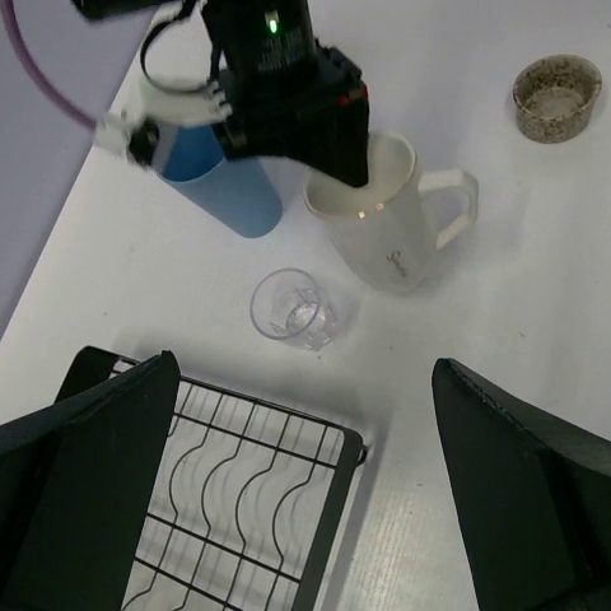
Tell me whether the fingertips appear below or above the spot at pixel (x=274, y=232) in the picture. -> Below.
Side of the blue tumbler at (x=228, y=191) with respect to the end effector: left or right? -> Left.
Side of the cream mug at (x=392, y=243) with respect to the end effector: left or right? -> Right.
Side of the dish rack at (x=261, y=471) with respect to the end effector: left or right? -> Left.
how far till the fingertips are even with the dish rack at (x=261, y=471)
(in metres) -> 0.087 metres.
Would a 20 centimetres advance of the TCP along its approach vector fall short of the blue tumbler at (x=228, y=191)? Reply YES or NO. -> YES.
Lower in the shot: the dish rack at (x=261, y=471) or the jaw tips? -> The dish rack at (x=261, y=471).
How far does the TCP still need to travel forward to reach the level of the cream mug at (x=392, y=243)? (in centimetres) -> 18.0 centimetres.
